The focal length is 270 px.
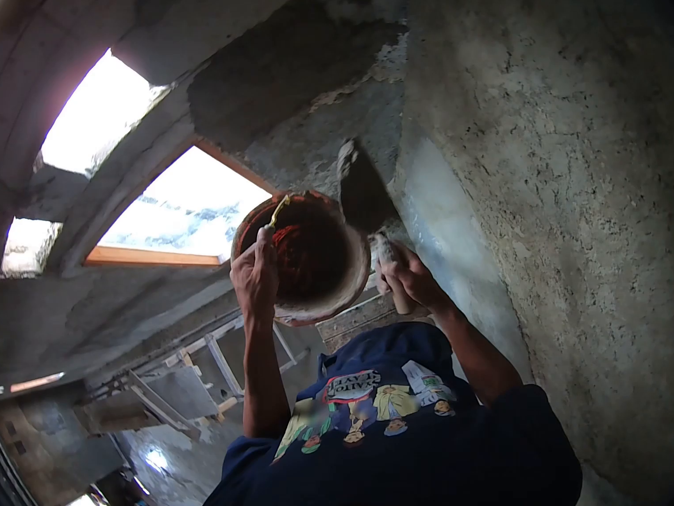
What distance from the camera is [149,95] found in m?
0.461

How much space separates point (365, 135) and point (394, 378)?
107.0 cm

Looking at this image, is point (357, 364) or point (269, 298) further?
point (357, 364)

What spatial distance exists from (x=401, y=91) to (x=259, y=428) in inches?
44.76

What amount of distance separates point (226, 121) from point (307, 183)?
0.698 meters

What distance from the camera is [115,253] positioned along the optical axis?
0.888 m

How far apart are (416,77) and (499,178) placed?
0.429 meters

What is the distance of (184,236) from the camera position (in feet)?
4.275

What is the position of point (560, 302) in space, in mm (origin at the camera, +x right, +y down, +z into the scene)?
(602, 136, 540)

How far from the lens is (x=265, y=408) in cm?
35.9

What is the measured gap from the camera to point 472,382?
1.243ft

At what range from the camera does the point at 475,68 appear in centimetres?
44.9

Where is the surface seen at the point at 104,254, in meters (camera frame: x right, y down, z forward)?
(-0.949, 0.009, 0.811)

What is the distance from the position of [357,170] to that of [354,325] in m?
0.523

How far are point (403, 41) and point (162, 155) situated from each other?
773 millimetres

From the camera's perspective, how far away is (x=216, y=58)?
445 mm

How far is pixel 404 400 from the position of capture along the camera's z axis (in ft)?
0.951

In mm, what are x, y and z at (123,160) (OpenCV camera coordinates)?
(-556, -240, 518)

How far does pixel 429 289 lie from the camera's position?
16.14 inches
